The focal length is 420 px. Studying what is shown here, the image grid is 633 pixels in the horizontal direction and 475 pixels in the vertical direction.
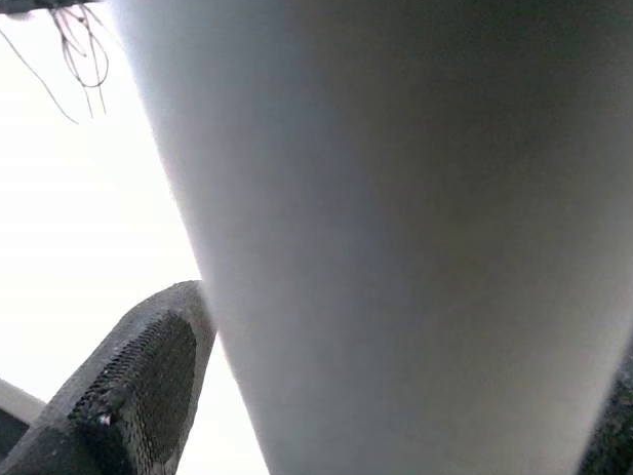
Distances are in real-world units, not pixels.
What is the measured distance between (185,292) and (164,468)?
0.105 feet

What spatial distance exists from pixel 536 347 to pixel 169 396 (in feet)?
0.193

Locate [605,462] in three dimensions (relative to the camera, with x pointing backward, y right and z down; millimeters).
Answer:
(-63, 44, 34)

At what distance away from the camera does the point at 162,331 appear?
2.85 inches

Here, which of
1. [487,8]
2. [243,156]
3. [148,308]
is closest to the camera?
[487,8]

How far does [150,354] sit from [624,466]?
0.075 metres

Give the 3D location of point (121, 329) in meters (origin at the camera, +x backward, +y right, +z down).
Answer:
(-0.073, -0.034, 0.016)

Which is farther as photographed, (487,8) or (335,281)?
(335,281)

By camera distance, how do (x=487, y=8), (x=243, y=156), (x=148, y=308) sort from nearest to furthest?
(x=487, y=8)
(x=243, y=156)
(x=148, y=308)

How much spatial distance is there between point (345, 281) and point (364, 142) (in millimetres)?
21

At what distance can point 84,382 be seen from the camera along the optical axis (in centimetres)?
6.3

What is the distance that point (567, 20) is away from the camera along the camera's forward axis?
0.031 m

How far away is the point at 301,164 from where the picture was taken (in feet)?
0.132

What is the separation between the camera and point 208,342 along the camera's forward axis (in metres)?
0.088

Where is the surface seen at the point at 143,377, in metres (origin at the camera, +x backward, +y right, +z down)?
(-0.064, -0.027, 0.022)

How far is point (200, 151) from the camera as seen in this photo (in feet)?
0.202

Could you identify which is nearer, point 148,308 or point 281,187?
point 281,187

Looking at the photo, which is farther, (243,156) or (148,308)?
(148,308)

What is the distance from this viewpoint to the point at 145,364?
6.6cm

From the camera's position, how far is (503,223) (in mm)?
39

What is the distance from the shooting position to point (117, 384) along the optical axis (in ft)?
0.198
